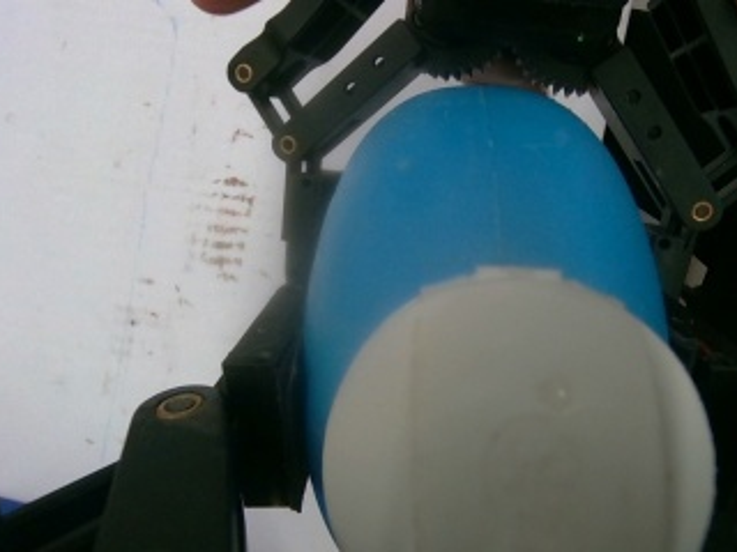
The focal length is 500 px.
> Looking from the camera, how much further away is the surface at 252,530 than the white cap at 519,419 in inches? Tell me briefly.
Something like 12.3 inches.
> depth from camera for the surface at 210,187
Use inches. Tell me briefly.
Roughly 14.3 inches from the viewpoint.
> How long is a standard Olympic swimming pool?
50 metres
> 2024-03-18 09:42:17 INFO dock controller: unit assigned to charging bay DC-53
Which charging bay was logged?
DC-53
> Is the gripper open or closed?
It is partly open, with its jaws around an object.
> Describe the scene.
A black robotic gripper with jointed linkages is around a smooth, rounded blue object with a large pale end. Behind it is a white surface with brownish smudges and a faint blue line. A bit of something skin-toned or reddish shows at the top edge.
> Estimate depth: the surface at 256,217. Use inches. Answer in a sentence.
Its depth is about 14.1 inches.
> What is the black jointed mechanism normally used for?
Gripping and holding objects
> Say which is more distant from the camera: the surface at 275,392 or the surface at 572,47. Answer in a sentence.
The surface at 572,47 is more distant.
